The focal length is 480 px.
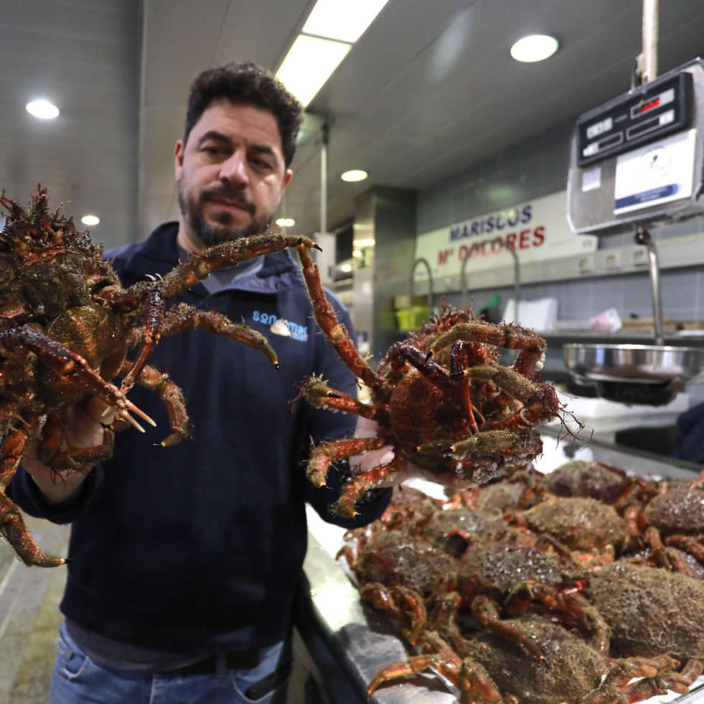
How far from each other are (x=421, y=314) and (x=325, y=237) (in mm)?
1029

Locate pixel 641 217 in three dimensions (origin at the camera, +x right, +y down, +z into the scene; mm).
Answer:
(812, -376, 1348)

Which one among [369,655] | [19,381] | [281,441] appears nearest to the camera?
[19,381]

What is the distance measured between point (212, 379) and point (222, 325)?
46cm

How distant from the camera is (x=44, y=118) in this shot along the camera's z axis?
1.07m

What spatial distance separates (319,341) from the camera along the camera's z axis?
1389mm

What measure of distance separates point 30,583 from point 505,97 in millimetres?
4268

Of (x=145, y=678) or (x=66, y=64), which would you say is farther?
(x=66, y=64)

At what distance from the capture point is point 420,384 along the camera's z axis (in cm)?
89

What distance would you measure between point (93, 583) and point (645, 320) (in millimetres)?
2950

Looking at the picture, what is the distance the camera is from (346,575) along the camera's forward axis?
4.75ft

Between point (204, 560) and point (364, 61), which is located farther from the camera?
point (364, 61)

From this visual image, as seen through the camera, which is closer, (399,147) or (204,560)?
(204,560)

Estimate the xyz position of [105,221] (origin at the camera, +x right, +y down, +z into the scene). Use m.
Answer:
(-0.54, -0.28, 1.04)

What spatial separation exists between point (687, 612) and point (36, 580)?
339cm

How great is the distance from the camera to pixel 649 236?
140 centimetres

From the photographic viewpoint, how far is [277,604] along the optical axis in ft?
4.18

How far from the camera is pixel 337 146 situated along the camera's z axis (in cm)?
368

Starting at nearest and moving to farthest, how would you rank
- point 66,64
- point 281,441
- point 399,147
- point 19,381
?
point 19,381 → point 281,441 → point 66,64 → point 399,147

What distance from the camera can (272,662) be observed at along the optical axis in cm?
131

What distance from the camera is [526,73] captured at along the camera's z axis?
2.82 m

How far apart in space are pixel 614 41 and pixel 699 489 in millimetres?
2235

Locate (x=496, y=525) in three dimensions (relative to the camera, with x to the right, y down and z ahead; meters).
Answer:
(0.44, 0.53, 1.47)
